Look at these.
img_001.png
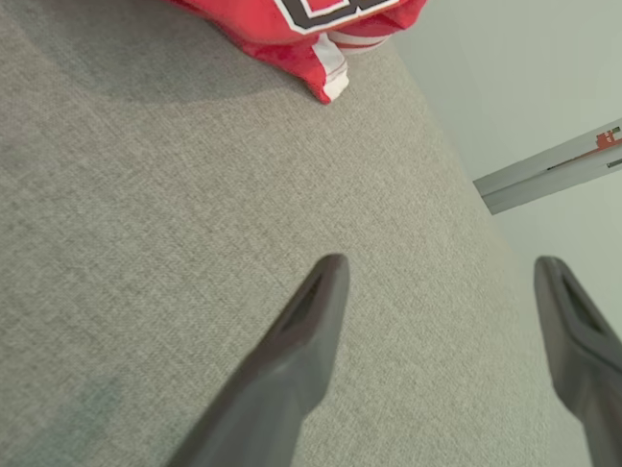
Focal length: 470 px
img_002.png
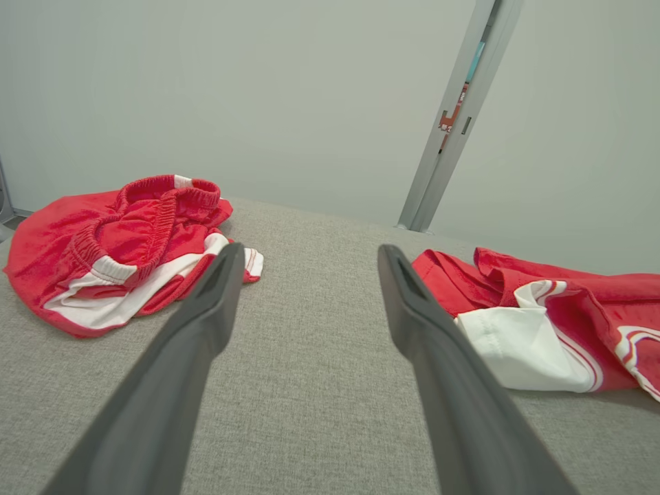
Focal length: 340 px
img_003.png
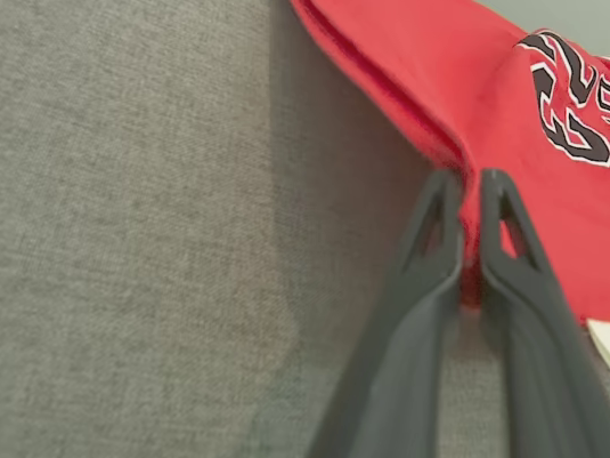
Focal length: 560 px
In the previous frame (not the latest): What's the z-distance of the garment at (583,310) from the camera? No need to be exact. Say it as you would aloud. Eleven inches
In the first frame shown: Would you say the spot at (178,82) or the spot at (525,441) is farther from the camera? The spot at (525,441)
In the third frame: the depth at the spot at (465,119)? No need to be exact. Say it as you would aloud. Nine inches
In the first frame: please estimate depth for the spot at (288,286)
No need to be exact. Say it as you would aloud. Eight inches
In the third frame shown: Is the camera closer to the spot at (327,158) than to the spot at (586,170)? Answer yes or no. Yes
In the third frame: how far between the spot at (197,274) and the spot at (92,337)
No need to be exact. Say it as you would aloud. One inch
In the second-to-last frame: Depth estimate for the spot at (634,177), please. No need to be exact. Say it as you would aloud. Twenty-nine inches
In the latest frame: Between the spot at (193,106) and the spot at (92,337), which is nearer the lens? The spot at (92,337)
